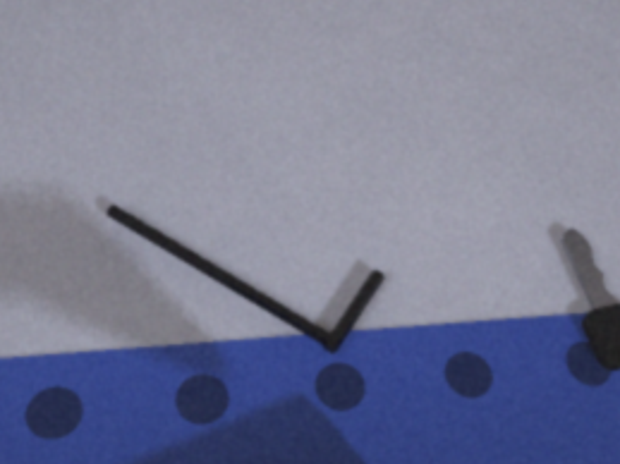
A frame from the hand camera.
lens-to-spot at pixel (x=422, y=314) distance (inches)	9.7
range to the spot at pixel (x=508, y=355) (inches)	9.5
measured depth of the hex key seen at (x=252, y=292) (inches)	9.4
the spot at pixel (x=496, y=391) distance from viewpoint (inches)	9.2
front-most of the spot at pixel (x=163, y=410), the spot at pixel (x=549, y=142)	spot at pixel (x=163, y=410)
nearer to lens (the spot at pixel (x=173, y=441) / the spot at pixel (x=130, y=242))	spot at pixel (x=173, y=441)
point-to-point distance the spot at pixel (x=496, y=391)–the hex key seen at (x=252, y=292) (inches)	3.2
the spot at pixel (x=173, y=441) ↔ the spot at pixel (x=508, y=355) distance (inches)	4.2
